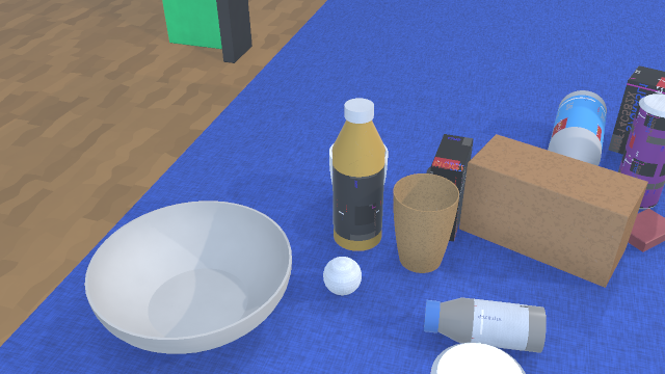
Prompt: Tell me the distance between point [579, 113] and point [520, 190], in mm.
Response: 234 mm

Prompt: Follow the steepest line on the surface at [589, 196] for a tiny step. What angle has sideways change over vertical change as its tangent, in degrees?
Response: 89°

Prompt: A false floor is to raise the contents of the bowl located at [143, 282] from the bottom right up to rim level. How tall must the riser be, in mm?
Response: 56 mm

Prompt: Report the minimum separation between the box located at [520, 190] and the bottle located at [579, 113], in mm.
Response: 50 mm

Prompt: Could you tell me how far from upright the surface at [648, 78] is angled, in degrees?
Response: 89°

